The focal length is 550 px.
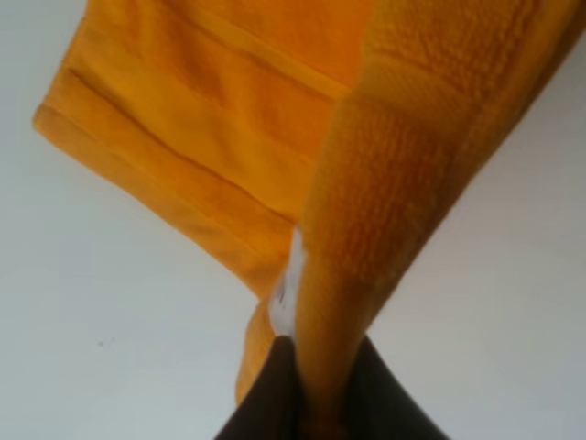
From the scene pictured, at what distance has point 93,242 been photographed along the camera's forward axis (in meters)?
0.307

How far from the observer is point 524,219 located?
234 mm

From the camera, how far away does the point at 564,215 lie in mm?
230

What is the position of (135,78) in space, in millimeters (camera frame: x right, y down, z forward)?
(-77, -69, 264)

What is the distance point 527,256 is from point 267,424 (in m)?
0.181

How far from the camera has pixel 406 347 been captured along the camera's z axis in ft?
0.838

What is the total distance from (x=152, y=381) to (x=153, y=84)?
15.6cm

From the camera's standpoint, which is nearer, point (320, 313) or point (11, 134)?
point (320, 313)

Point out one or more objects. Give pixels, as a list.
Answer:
- small white label (286, 295)

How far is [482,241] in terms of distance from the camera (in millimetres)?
241

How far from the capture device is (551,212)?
0.231 metres

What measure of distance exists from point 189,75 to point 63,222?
12.2cm

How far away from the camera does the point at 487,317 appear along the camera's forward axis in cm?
24.2

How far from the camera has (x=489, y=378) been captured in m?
0.245

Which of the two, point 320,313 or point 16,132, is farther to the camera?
point 16,132

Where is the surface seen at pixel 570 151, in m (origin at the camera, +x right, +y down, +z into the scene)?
(0.110, -0.029, 0.226)

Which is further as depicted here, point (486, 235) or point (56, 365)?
point (56, 365)
